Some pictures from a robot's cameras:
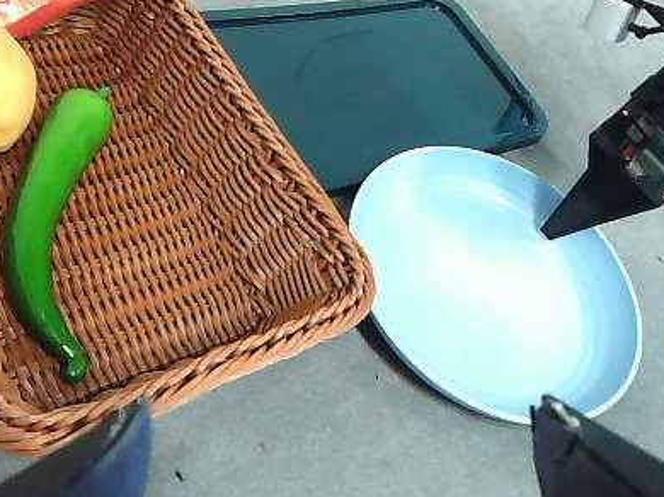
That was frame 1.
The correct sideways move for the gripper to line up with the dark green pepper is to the left.
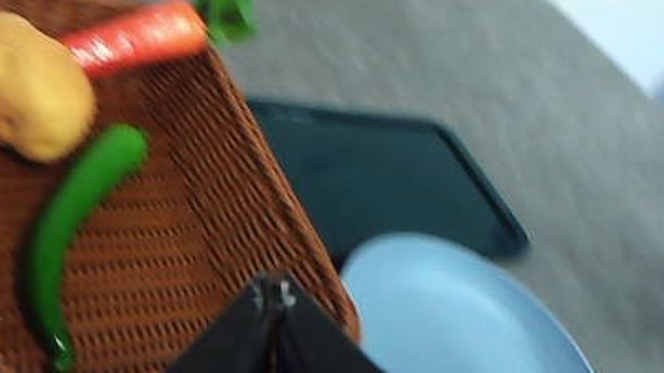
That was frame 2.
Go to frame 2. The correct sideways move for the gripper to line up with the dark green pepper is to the left.
